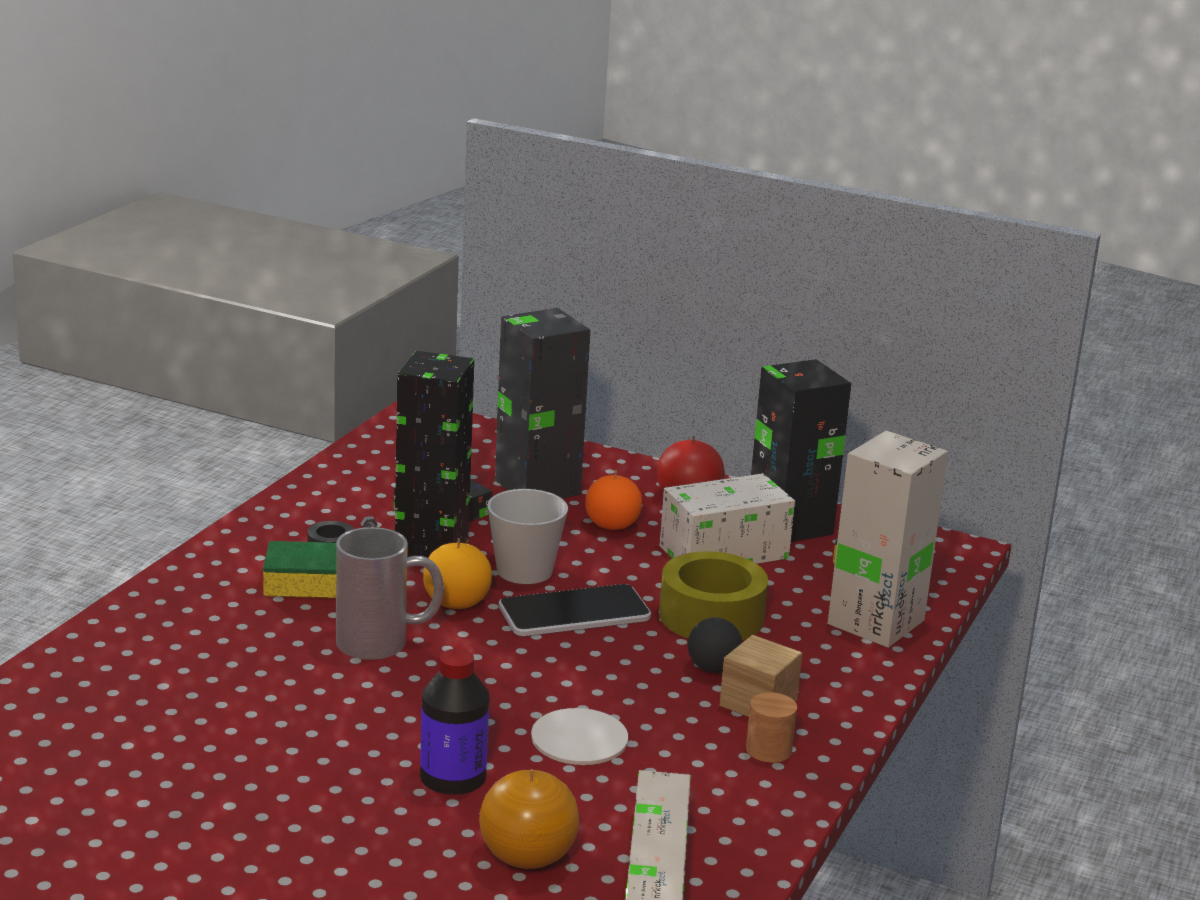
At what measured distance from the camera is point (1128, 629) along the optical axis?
338.5 cm

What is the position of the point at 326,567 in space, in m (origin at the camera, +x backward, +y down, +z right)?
(-2.080, 0.121, -0.282)

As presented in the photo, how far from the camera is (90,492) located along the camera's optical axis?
142.86 inches

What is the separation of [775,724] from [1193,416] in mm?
2658

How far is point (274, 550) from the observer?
210.7 centimetres

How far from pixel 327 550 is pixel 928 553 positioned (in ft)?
2.05

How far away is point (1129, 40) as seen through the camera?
4923 millimetres

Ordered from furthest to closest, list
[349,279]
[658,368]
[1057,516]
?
1. [349,279]
2. [1057,516]
3. [658,368]

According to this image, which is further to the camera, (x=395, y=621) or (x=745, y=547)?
(x=745, y=547)

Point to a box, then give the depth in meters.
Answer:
(433, 451), 2.113 meters

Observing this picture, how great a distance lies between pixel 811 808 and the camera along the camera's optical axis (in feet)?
5.89

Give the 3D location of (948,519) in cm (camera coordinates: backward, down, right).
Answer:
(-251.0, 8.6, 43.3)

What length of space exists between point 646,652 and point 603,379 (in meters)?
0.69

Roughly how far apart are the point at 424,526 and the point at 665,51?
3.76m

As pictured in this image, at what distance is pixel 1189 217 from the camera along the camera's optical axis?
4977mm

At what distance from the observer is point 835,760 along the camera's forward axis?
186.8 centimetres

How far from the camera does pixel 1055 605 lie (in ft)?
11.31

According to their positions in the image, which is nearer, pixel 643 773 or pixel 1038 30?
pixel 643 773
